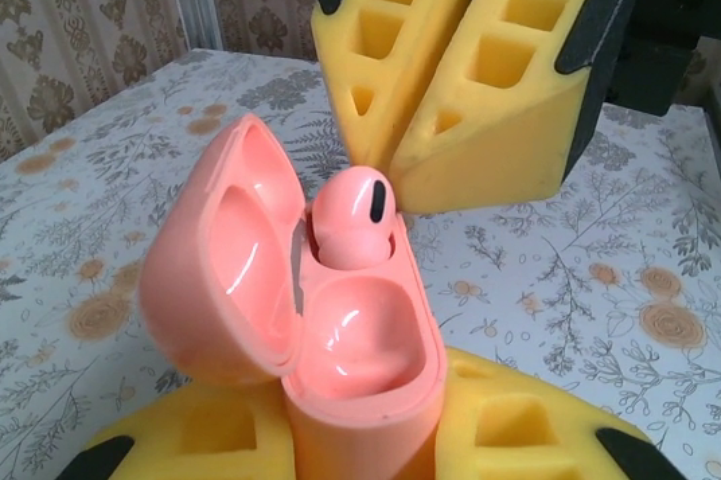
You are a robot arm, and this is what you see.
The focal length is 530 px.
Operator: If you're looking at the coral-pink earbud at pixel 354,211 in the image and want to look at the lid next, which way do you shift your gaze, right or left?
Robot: left
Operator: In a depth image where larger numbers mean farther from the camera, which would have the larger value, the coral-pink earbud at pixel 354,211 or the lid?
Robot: the coral-pink earbud
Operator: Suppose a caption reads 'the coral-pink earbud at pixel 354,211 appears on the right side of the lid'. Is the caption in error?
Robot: no
